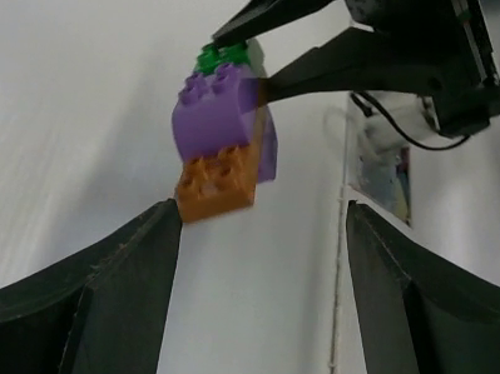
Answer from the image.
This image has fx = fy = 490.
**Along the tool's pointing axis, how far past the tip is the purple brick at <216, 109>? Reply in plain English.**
Approximately 2.6 in.

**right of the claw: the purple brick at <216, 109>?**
no

